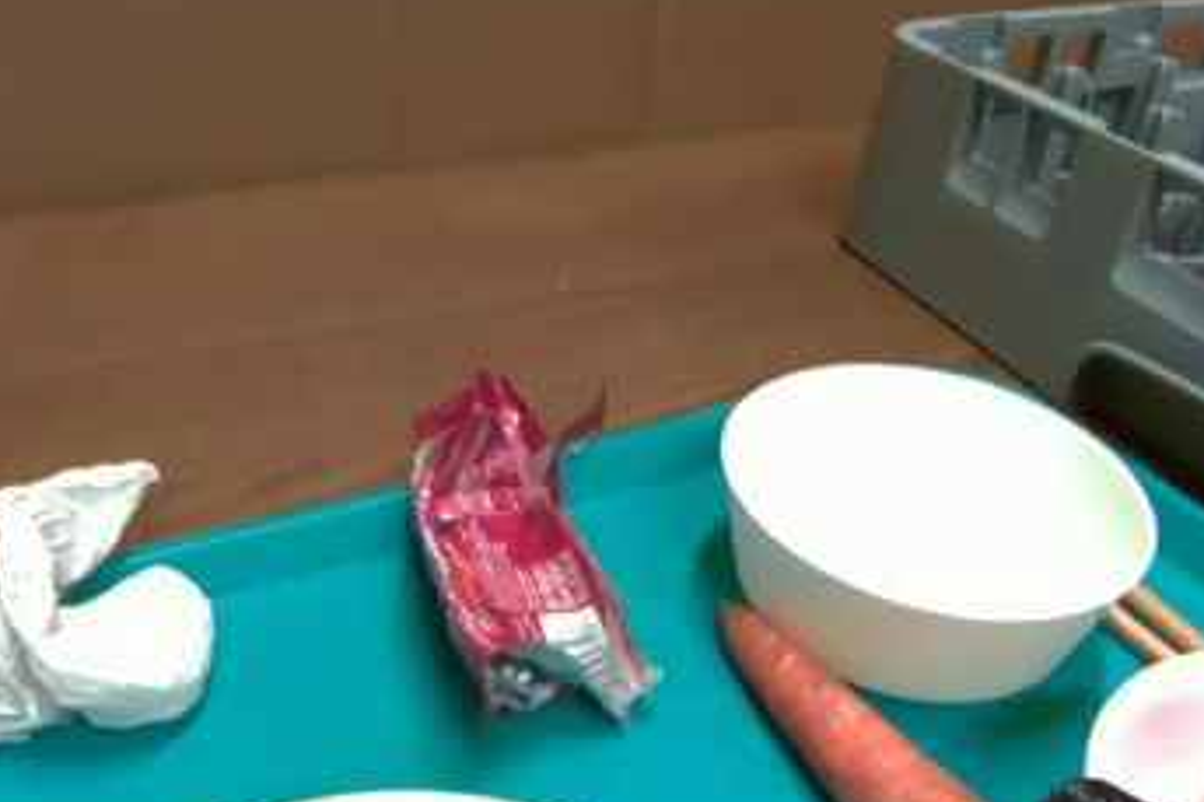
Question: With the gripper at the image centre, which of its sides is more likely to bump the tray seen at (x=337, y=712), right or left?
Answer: left

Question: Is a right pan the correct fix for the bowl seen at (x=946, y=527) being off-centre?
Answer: yes

